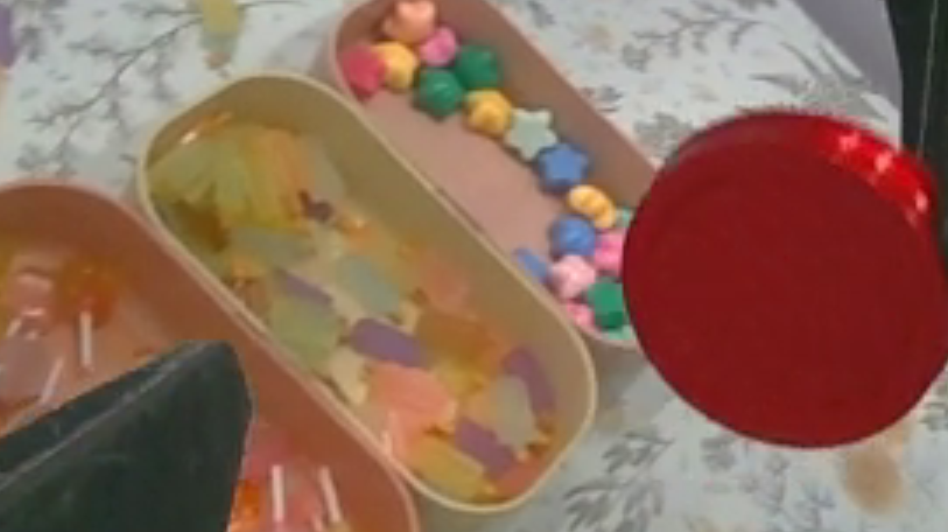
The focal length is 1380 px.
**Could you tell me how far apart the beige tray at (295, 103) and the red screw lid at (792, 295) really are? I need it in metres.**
0.341 m.

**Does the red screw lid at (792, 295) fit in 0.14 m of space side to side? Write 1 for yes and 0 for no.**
1

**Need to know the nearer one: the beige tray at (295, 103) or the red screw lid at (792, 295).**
The red screw lid.

